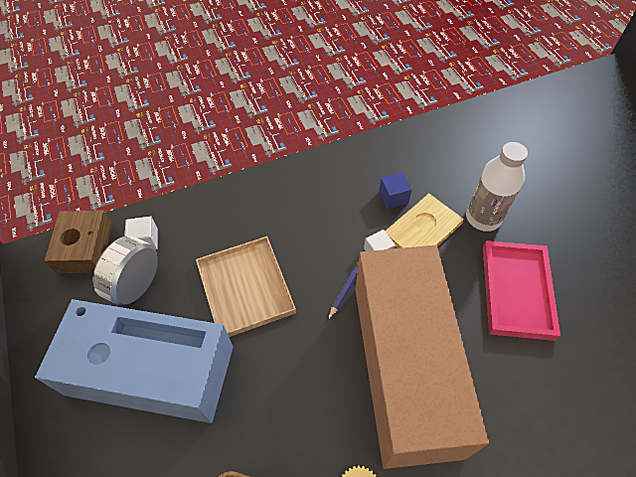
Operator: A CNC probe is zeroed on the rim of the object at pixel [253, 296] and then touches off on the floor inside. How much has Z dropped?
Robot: About 0.011 m.
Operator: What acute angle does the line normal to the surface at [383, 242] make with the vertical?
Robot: About 0°.
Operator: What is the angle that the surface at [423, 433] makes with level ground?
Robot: About 0°.
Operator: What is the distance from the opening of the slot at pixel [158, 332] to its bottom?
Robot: About 0.025 m.
